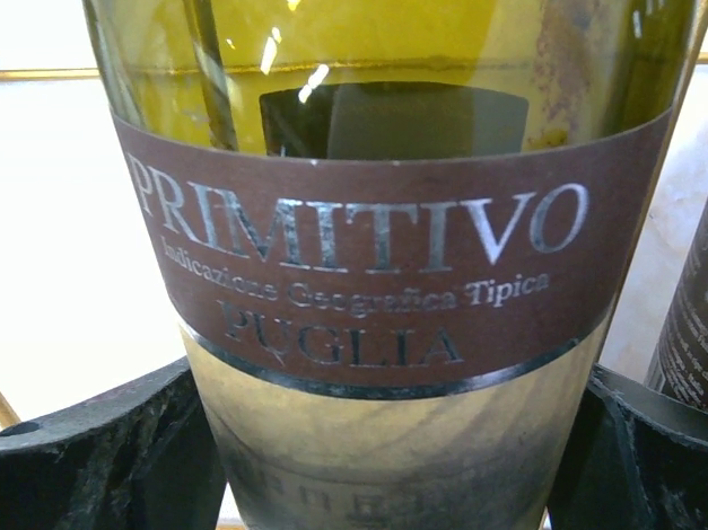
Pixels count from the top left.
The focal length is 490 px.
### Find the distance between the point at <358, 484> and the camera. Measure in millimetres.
It's roughly 71 mm from the lens.

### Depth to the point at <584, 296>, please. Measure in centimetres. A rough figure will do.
6 cm, roughly.

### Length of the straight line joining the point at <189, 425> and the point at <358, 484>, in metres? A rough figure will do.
My estimate is 0.05 m.

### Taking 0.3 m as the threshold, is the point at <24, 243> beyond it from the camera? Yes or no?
No

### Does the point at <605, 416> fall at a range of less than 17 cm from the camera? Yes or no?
Yes

